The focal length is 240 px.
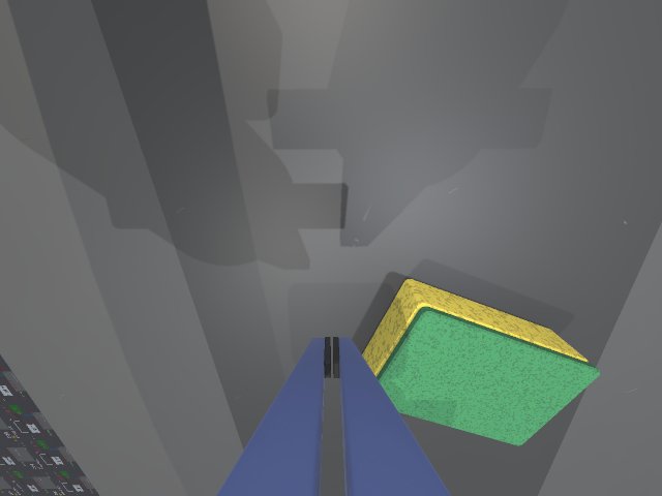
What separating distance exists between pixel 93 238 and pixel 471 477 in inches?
14.91

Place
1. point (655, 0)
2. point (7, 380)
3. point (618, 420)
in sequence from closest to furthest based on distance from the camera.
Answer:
point (655, 0) → point (618, 420) → point (7, 380)

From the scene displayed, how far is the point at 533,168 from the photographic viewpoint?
131 millimetres

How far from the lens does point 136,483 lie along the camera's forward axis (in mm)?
251

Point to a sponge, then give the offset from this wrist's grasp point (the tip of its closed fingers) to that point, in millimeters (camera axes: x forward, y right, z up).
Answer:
(473, 365), offset (35, 79, -26)

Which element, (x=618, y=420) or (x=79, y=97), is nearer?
(x=79, y=97)

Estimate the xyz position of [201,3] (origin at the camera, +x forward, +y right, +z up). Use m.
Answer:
(0.106, -0.057, 0.107)

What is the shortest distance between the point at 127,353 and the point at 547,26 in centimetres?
31.7

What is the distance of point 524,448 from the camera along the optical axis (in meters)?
0.223

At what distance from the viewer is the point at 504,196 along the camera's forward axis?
137mm

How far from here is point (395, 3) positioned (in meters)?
0.106

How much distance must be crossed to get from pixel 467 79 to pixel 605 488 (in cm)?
40.9

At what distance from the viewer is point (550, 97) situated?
119 millimetres

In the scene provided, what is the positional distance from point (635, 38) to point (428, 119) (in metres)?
0.094

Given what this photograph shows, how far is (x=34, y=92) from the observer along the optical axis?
12.0 cm

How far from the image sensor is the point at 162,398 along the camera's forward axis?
0.203 meters

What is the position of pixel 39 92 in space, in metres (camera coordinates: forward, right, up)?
(0.120, -0.144, 0.077)

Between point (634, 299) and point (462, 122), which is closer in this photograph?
point (462, 122)
